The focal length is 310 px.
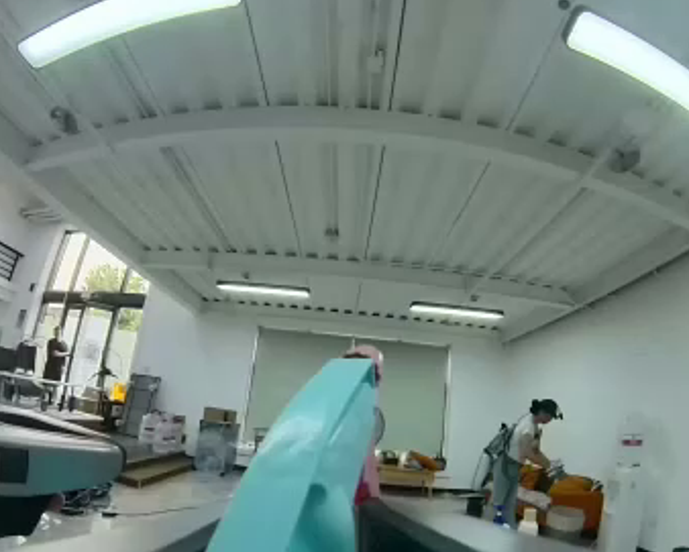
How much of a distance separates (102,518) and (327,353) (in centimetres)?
388.6

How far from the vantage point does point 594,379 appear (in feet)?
9.192

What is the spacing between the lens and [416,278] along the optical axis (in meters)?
3.414

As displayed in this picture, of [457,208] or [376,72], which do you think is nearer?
[376,72]

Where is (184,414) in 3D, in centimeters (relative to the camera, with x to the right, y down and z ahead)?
(-268.1, 221.0, 433.1)

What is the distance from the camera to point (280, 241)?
325.3 cm

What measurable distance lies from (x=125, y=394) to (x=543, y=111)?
250.10 inches

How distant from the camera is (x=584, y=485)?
2348 millimetres

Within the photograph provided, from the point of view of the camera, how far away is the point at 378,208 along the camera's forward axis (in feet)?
8.673

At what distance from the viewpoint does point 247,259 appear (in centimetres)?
350.4

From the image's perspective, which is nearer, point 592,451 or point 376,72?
point 376,72

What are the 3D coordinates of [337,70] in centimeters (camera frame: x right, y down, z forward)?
(-2.6, -110.7, 157.3)

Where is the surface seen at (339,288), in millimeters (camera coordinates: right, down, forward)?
(-69, 164, 4269)

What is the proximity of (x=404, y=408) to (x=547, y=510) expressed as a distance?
2662mm

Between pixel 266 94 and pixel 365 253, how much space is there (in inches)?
76.59

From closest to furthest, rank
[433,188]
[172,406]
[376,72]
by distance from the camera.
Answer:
[376,72] < [433,188] < [172,406]

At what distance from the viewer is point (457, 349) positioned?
4.917 meters

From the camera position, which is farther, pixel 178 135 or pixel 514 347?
pixel 514 347

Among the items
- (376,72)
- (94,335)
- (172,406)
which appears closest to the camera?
(376,72)

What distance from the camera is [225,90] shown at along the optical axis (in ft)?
5.528

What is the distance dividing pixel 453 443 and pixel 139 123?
17.639 feet

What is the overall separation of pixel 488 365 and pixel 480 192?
3528mm

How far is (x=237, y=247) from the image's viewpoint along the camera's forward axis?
3417 millimetres
